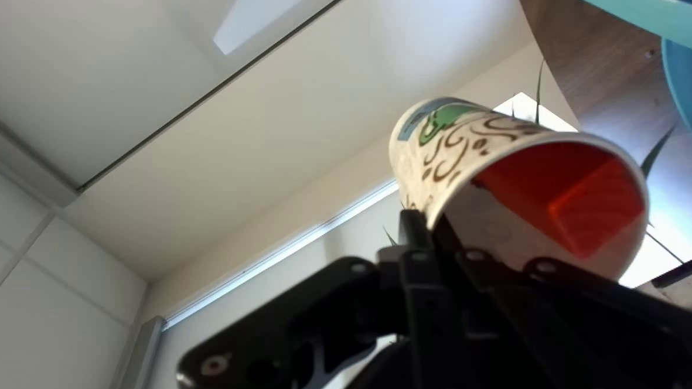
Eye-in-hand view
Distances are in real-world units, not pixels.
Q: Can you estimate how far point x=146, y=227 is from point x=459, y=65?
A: 5.9 ft.
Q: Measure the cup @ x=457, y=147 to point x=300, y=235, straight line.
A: 6.0 ft.
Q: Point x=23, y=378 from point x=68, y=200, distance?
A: 2.8 ft.
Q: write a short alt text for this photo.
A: a black robotic gripper holding a patterned paper cup in a bright room, seen at a tilted angle.
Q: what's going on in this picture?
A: a black gripper is holding a white paper cup with brown and green designs and something red inside, with pale walls or ceiling, a bright window and some green leaves behind it.
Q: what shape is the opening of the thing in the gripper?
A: it's round.
